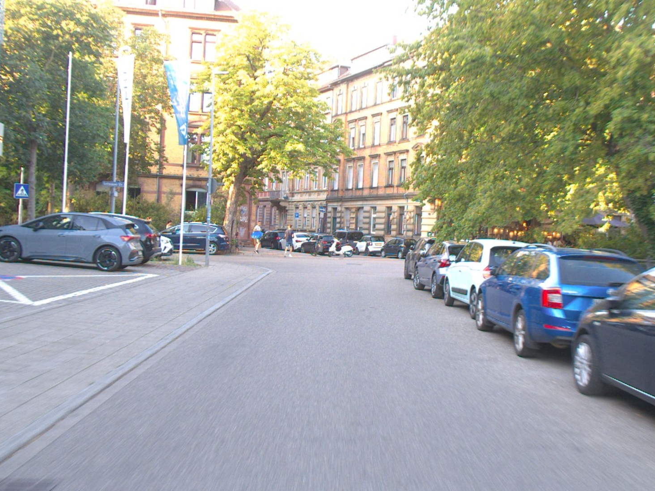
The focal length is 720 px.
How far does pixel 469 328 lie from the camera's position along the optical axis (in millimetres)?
12699

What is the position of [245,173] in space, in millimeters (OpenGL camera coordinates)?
(-4888, 4109, -43290)

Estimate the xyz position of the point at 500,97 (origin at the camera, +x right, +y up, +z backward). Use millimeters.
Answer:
(3576, 2905, -14817)

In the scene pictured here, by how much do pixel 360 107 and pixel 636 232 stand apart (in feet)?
154

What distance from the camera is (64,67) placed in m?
29.1

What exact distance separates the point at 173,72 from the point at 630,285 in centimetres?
2291

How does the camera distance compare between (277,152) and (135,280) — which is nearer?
(135,280)

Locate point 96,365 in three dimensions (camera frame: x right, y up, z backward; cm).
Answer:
(-260, -129, -830)

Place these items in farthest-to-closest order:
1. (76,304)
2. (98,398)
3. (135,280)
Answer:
(135,280) > (76,304) > (98,398)

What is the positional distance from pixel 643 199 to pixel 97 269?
1551 centimetres

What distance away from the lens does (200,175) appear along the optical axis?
51719mm

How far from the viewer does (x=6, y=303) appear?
495 inches

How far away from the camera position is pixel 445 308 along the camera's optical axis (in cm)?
1606

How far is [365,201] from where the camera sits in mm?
64257

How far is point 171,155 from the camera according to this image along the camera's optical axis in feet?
169

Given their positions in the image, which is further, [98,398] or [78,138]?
[78,138]

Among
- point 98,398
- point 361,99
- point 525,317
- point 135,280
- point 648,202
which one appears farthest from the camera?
point 361,99

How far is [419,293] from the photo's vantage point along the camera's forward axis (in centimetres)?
1968

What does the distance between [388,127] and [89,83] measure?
35116 mm

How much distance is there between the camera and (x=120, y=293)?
16.0m

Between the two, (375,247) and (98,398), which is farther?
(375,247)

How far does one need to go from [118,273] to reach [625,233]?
14.9 meters

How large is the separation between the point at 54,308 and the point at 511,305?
25.8ft
